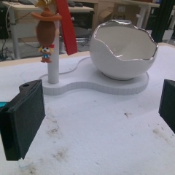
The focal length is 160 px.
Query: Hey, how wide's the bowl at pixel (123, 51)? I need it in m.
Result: The bowl at pixel (123, 51): about 0.13 m.
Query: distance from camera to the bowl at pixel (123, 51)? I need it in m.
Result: I'd estimate 0.38 m.
